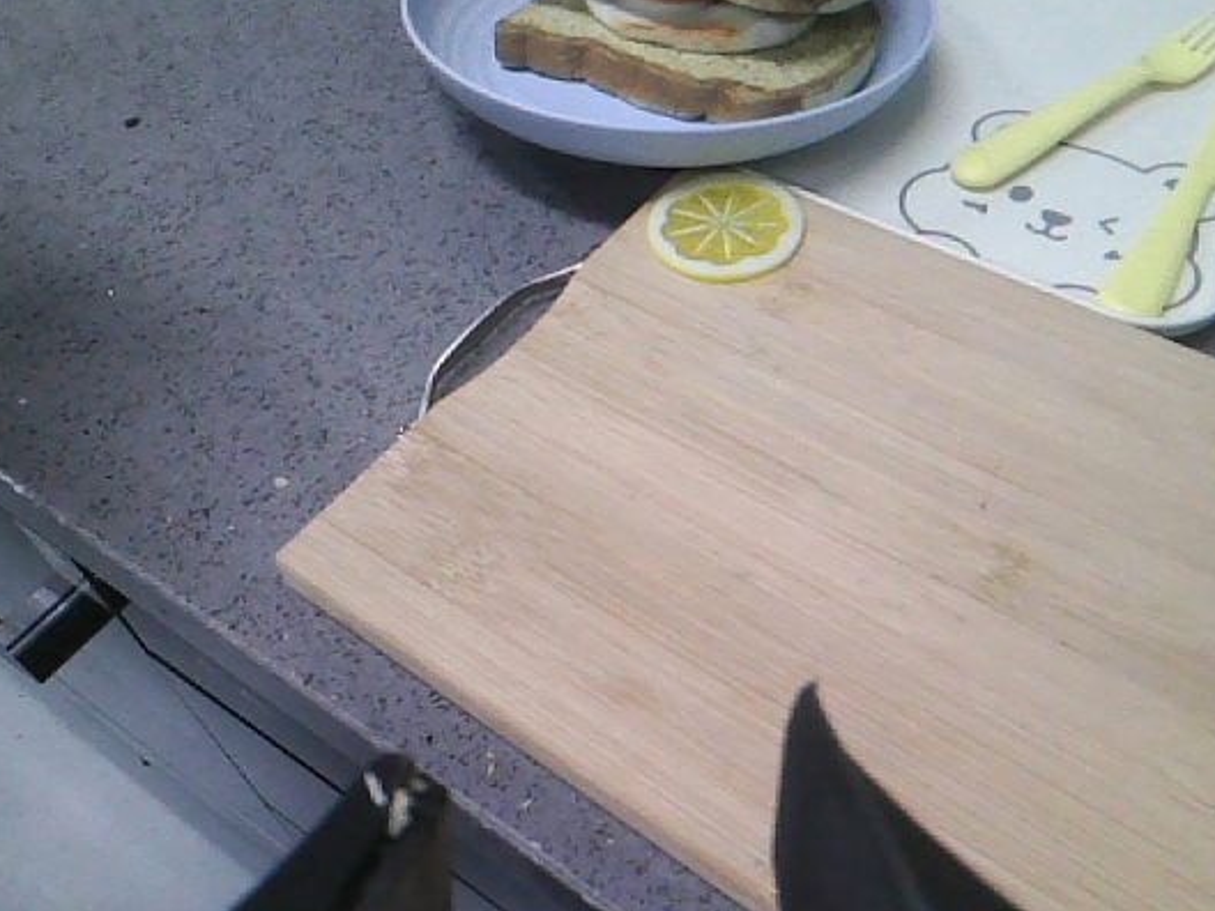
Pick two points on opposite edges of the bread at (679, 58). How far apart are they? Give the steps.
True size ≈ 15.4 cm
Endpoints: (494, 51), (869, 66)
Apparent size = √((869 - 494)² + (66 - 51)²) = 375 px
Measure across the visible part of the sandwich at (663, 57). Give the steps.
True size ≈ 15.4 cm
Endpoints: (498, 57), (873, 57)
Apparent size = 873 - 498 = 375 px
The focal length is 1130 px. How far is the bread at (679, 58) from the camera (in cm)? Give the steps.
Distance from the camera = focal length × true size / apparent size = 1130 × 15.4 / 375 = 46.4 cm
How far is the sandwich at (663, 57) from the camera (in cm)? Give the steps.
Distance from the camera = focal length × true size / apparent size = 1130 × 15.4 / 375 = 46.4 cm
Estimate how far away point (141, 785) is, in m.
1.199
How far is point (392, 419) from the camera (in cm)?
39.9
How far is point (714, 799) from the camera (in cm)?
30.2
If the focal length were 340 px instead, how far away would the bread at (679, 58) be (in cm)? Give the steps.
Distance from the camera = focal length × true size / apparent size = 340 × 15.4 / 375 = 14.0 cm
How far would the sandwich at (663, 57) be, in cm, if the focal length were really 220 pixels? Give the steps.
Distance from the camera = focal length × true size / apparent size = 220 × 15.4 / 375 = 9.0 cm
